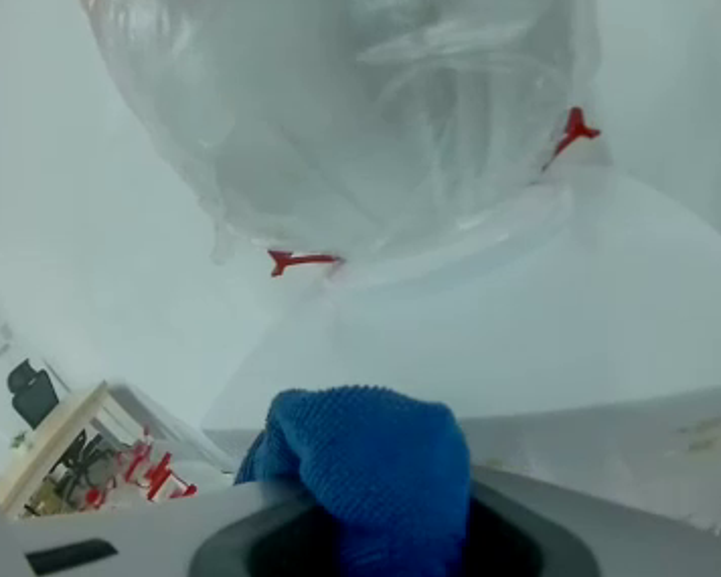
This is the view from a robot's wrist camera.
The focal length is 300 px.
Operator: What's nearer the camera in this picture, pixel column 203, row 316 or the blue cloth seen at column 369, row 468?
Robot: The blue cloth seen at column 369, row 468.
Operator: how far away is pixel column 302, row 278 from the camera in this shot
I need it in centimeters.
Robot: 43.7 centimeters.
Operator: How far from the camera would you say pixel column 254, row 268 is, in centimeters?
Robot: 46.0 centimeters.
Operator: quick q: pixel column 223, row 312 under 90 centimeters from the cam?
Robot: Yes.
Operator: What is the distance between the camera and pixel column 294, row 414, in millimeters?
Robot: 83 millimeters.
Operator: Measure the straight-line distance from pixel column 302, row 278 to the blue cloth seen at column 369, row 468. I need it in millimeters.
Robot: 383 millimeters.
